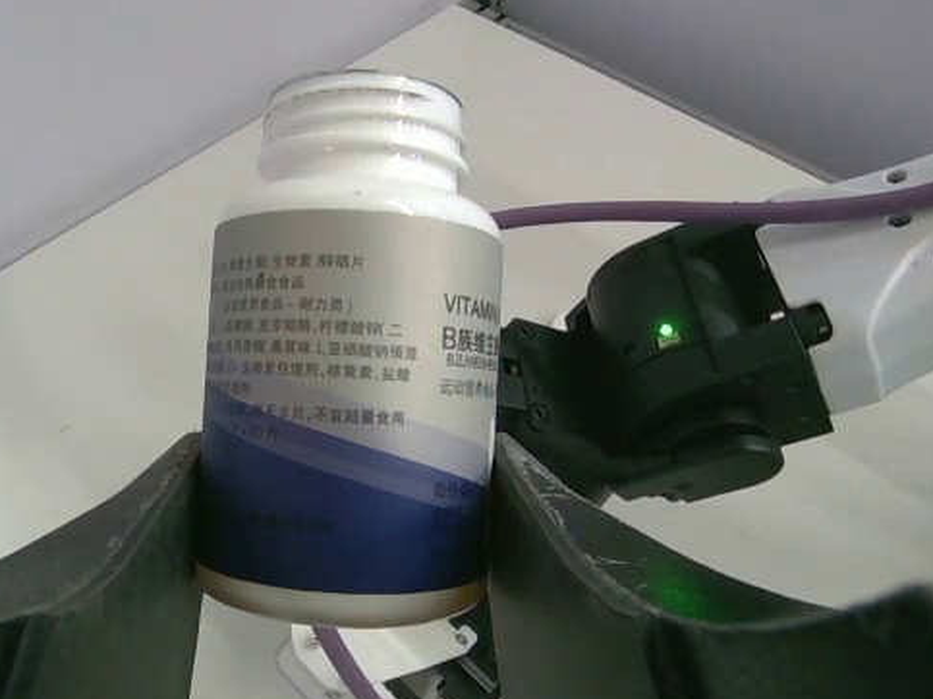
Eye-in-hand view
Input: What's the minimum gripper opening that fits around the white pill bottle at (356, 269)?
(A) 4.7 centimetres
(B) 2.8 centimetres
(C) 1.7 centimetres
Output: (A)
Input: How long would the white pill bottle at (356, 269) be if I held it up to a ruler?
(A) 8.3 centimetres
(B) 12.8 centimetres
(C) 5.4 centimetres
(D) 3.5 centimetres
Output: (A)
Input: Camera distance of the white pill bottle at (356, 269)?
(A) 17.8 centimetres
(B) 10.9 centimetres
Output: (B)
